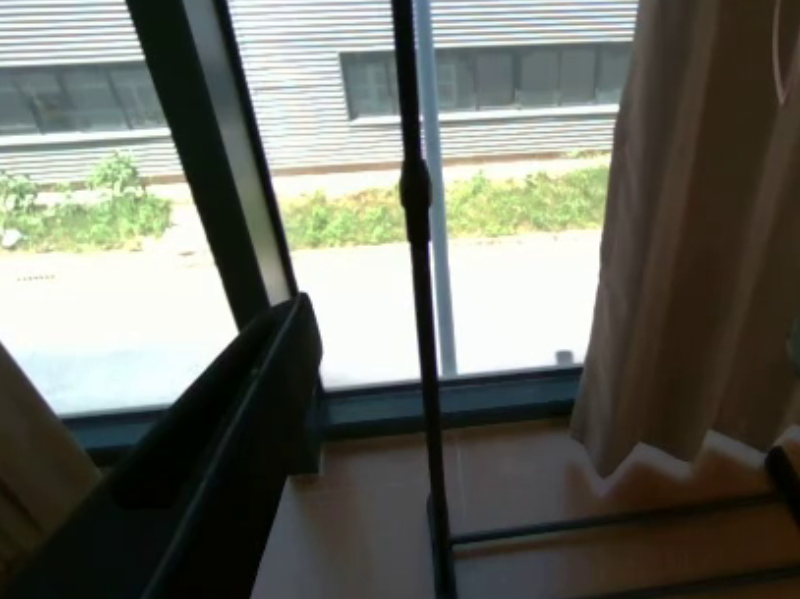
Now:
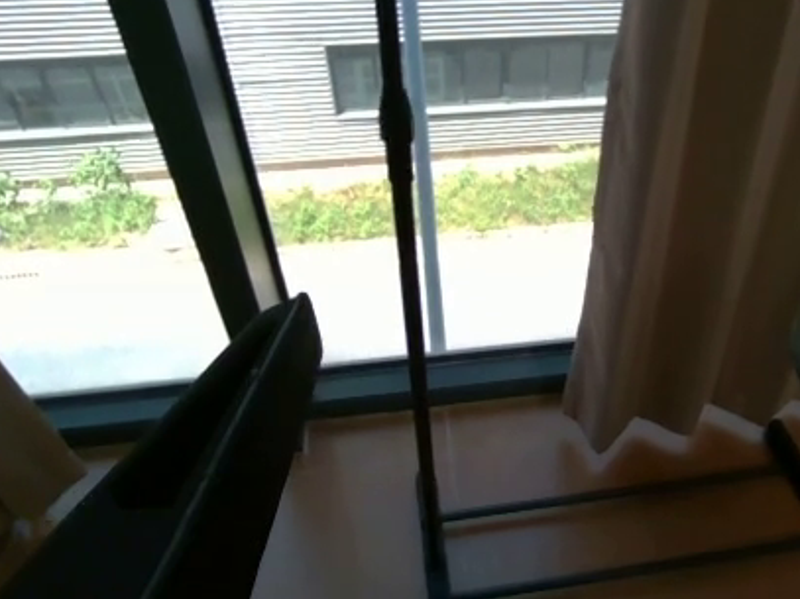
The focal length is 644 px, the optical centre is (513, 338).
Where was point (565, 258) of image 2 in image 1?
[573, 269]
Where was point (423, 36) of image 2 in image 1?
[436, 43]
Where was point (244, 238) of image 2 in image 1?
[258, 243]
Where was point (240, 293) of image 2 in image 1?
[253, 297]
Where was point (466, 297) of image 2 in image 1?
[477, 309]
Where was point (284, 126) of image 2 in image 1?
[297, 131]
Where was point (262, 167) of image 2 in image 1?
[276, 173]
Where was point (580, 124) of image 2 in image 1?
[591, 131]
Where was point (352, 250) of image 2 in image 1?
[364, 255]
